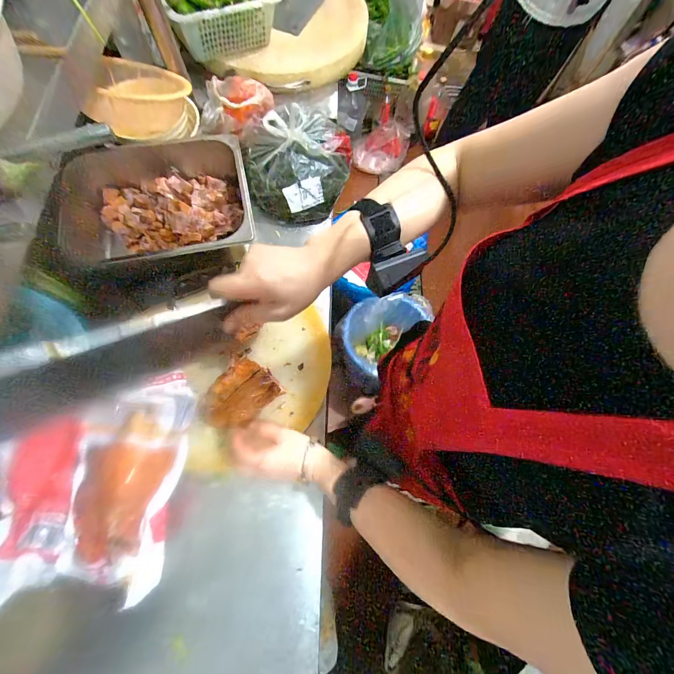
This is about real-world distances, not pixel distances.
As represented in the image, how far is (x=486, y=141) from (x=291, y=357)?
40.4 cm

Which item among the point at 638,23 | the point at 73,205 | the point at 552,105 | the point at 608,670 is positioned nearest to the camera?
the point at 608,670

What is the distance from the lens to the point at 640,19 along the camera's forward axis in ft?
3.51

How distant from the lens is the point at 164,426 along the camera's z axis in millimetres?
462

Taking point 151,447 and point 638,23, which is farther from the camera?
point 638,23

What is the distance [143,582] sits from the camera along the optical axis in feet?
1.37

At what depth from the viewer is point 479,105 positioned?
1.58 meters

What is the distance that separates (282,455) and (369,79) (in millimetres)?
1686

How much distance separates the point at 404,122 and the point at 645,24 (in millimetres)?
885

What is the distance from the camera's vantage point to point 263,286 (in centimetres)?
27.7

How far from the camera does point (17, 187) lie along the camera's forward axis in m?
0.28

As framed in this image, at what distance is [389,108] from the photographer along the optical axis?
1.50 metres

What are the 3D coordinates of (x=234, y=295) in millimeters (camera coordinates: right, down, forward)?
(-91, -36, 272)

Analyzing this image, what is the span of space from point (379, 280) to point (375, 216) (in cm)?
6.6

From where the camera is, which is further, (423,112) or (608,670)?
(423,112)

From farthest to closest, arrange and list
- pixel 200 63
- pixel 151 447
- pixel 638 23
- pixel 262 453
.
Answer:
pixel 638 23 > pixel 200 63 > pixel 151 447 > pixel 262 453

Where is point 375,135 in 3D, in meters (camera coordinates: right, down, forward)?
(0.193, -1.008, 1.545)

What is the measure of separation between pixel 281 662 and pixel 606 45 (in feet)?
6.48

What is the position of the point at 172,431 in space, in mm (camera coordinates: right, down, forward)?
(-248, 143, 465)

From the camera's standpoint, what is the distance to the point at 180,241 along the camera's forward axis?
22.35 inches

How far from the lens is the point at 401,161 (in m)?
1.62

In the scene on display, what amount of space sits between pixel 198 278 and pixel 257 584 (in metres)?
0.51

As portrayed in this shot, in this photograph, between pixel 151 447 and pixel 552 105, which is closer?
pixel 552 105
